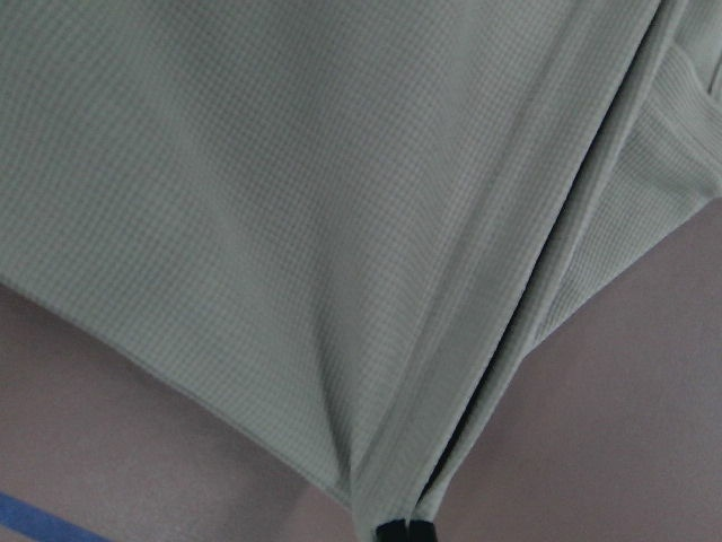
Does the camera see the spot at pixel [90, 192] from a shorter distance than the spot at pixel [694, 80]? Reply YES or NO.

YES.

How far off is the spot at pixel [345, 18] from whoever took this picture?

5.7 inches.

How far does the camera sit from the spot at pixel [11, 32]?

5.1 inches.

distance camera the spot at pixel [108, 159]

5.6 inches.

how far is it the spot at pixel [345, 18] to the spot at pixel [694, 80]

5.6 inches.

Tell me the distance between the spot at pixel [109, 52] and the spot at pixel [77, 68].

0.4 inches.

Depth reading at the spot at pixel [77, 68]?

5.3 inches.

Work out how far the spot at pixel [109, 52] is from the camera's viewpoint.

5.4 inches.

